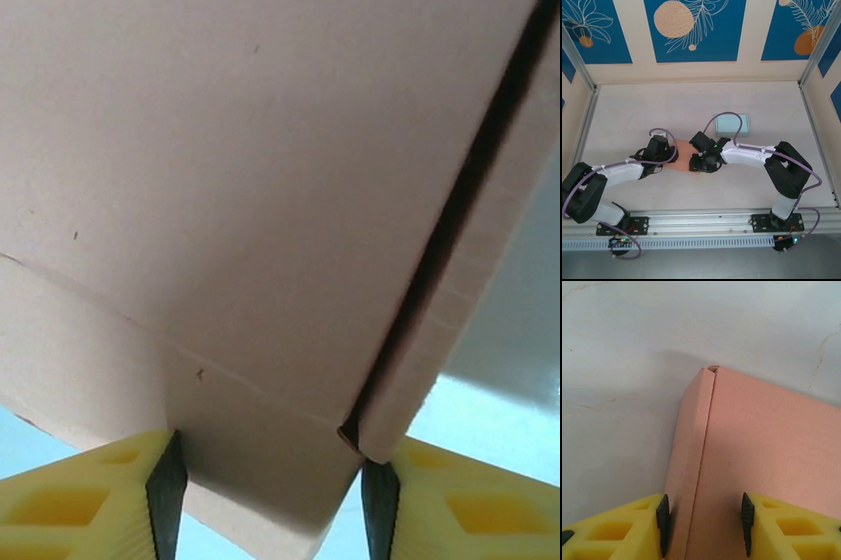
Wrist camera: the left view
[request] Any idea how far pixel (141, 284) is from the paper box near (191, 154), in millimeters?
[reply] The distance is about 24mm.
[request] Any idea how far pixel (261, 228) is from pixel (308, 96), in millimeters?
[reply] The distance is about 19mm.
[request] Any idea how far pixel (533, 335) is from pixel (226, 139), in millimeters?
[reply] The distance is about 72mm.
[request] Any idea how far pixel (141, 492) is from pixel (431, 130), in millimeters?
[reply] The distance is about 60mm.
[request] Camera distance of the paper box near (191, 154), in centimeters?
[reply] Depth: 7.4cm.
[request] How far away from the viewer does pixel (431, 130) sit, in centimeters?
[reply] It's 6.1cm away.
